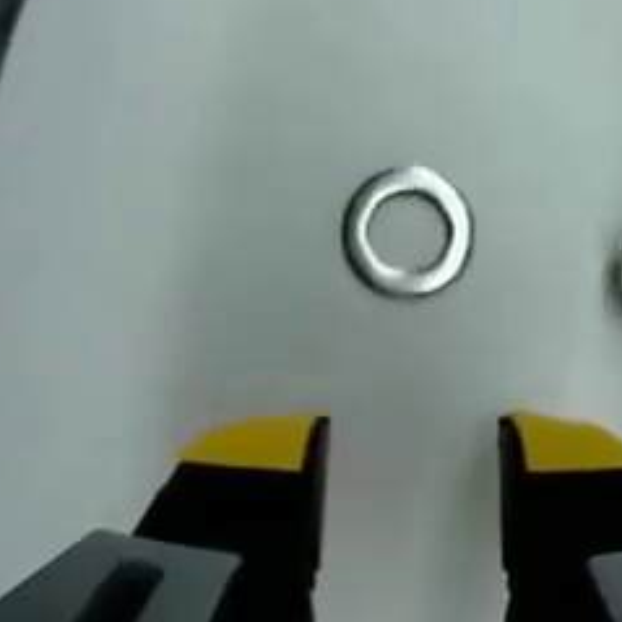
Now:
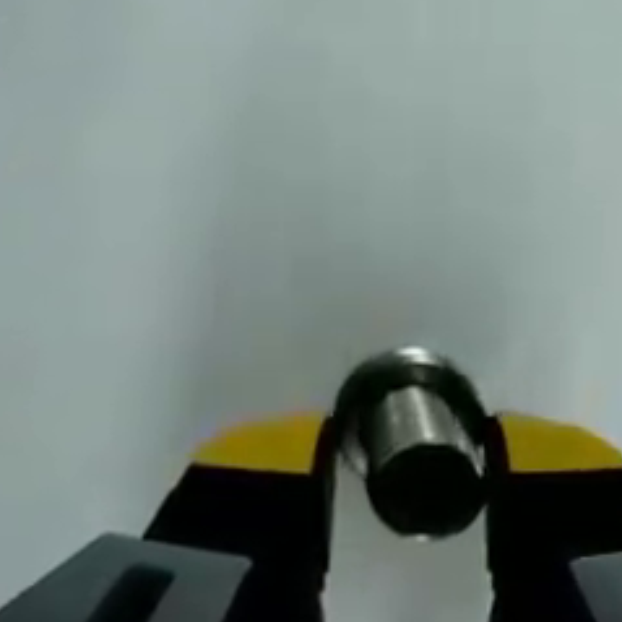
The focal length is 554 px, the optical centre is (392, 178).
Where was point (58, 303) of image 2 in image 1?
[285, 231]
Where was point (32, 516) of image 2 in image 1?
hidden
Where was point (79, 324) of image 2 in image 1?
[314, 250]
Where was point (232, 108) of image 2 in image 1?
[458, 28]
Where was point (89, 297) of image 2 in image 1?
[326, 220]
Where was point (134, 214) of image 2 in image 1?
[371, 130]
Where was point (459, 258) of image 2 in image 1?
out of view
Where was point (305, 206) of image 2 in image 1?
[544, 110]
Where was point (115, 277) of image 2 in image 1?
[357, 194]
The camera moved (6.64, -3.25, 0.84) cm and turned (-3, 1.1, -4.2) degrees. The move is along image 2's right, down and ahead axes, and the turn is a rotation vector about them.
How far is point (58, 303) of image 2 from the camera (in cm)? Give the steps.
In image 1: (285, 231)
Lens distortion: too large to triangulate
Depth ≈ 13.9 cm
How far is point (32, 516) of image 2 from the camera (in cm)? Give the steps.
In image 1: hidden, so can't triangulate
Depth ≈ 12.3 cm
